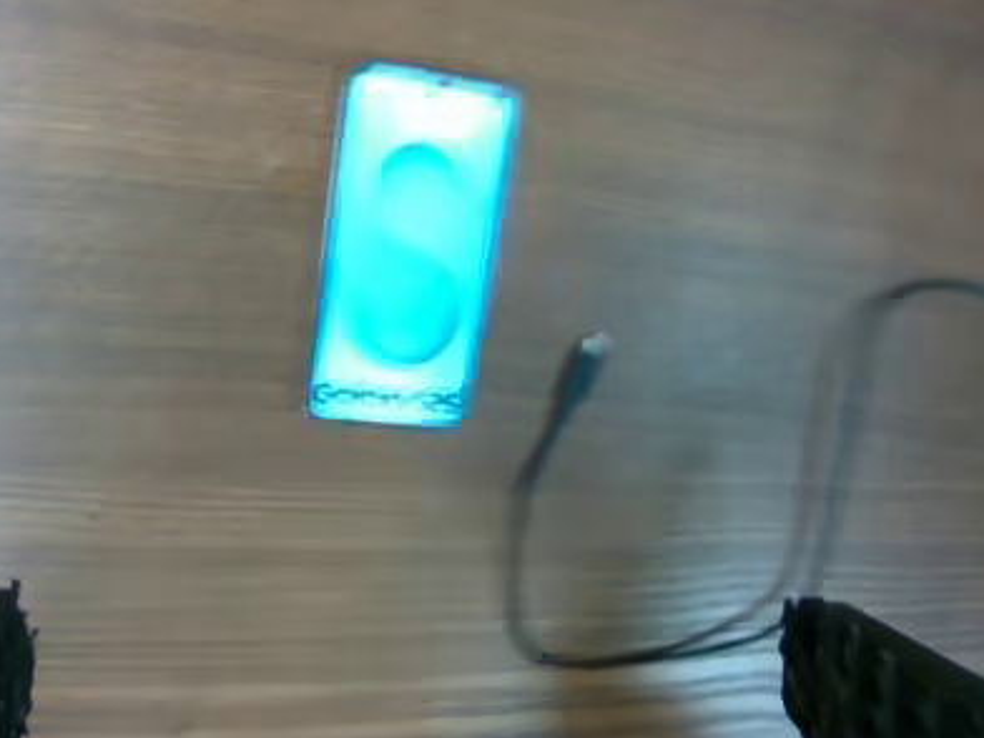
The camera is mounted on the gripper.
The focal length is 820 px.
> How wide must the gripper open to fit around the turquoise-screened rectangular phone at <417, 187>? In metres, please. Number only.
0.073
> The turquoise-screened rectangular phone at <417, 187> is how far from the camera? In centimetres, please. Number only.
33.7
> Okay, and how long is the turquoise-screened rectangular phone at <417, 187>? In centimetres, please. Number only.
14.8
